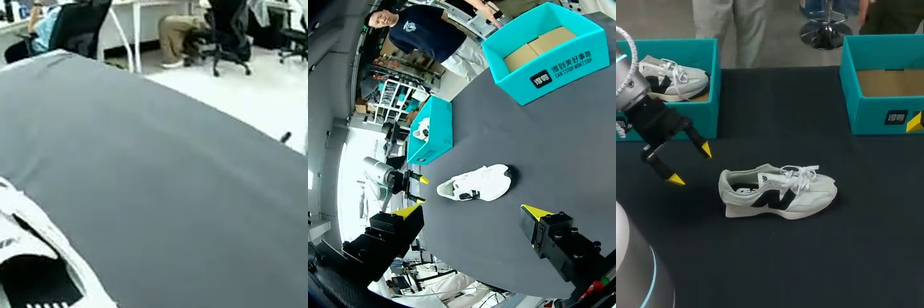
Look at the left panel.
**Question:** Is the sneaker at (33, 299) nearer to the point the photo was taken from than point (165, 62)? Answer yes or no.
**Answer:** yes

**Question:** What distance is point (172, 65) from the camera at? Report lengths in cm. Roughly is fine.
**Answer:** approximately 342 centimeters

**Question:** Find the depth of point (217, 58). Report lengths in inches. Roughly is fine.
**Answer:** approximately 130 inches

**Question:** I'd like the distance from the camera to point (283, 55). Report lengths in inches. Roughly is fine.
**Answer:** approximately 155 inches

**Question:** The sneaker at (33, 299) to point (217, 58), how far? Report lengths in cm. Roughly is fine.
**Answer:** approximately 334 centimeters

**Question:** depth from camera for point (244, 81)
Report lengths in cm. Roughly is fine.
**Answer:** approximately 311 centimeters

